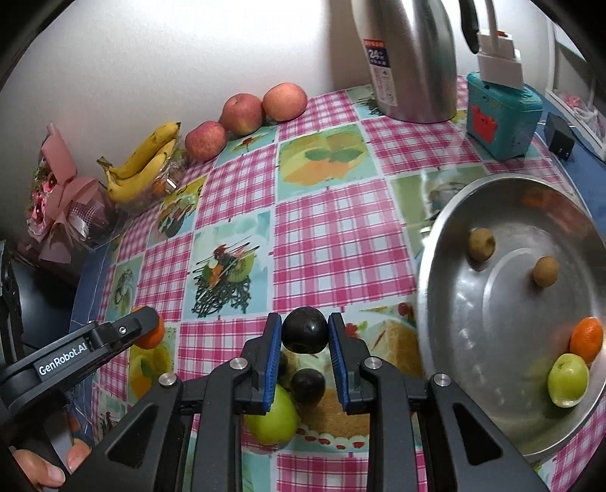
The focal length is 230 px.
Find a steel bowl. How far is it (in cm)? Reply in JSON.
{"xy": [447, 235], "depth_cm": 14.2}
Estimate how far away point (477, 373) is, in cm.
11.6
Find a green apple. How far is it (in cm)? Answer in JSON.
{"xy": [274, 420], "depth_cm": 12.5}
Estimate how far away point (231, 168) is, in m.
0.31
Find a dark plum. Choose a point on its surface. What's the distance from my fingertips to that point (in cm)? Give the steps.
Where the fingertips would meet: pixel (303, 324), depth ≈ 12.9 cm
Dark plum: pixel (305, 330), depth ≈ 11.4 cm
Forward = object depth − fingertip depth = 11.4 − 12.9 = -1.5 cm
Right of the fingertips ≈ 0.1 cm
Down from the fingertips ≈ -0.1 cm
Total distance = √(forward² + right² + down²) = √((-1.5)² + 0.1² + (-0.1)²) = 1.5 cm
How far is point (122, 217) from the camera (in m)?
0.45
